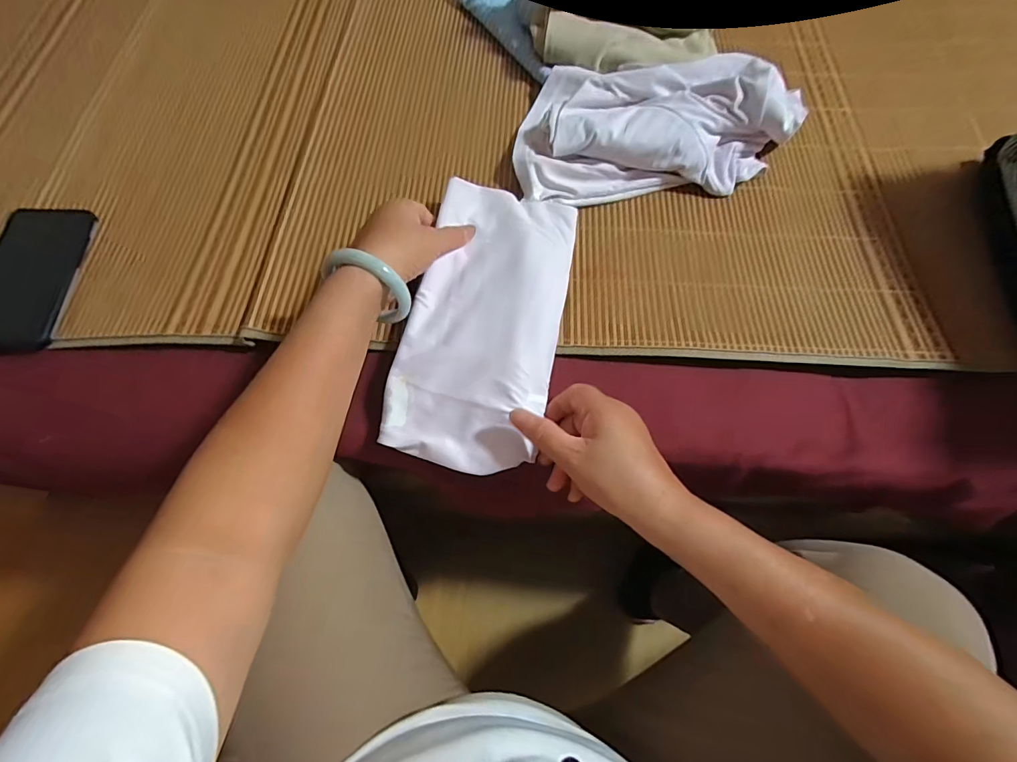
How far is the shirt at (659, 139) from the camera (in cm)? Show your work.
Endpoints: (513, 143), (806, 119)
Real size ≈ 32.8 cm
Size in pixels = √((806 − 513)² + (143 − 119)²) = 294 px
Focal length ≈ 440 px
Depth = focal length × real size ÷ size in pixels = 440 × 32.8 ÷ 294 = 49.1 cm
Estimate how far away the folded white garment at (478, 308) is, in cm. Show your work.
Endpoints: (514, 195), (446, 468)
Real size ≈ 25.8 cm
Size in pixels = √((514 − 446)² + (468 − 195)²) = 281 px
Depth = focal length × real size ÷ size in pixels = 440 × 25.8 ÷ 281 = 40.4 cm
